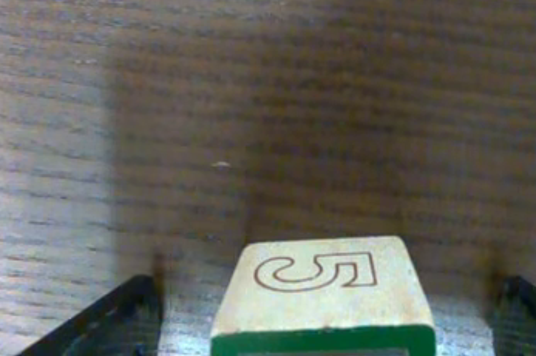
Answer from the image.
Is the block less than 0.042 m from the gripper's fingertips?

yes

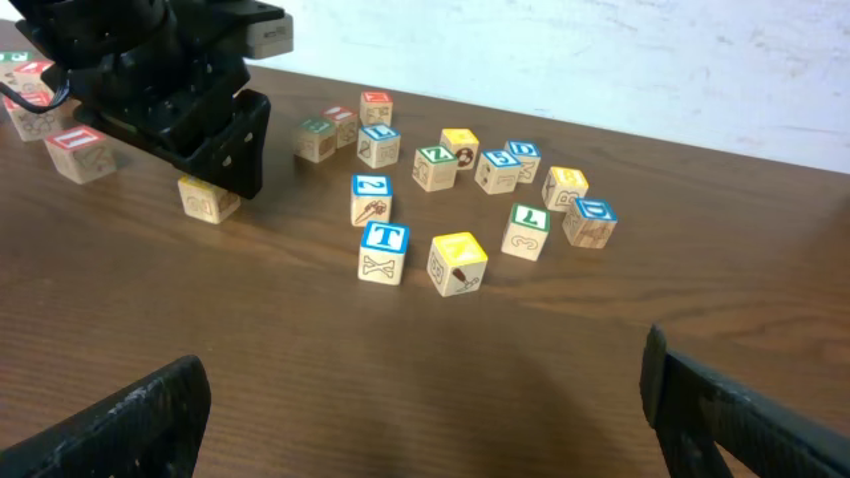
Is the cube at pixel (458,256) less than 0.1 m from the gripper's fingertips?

no

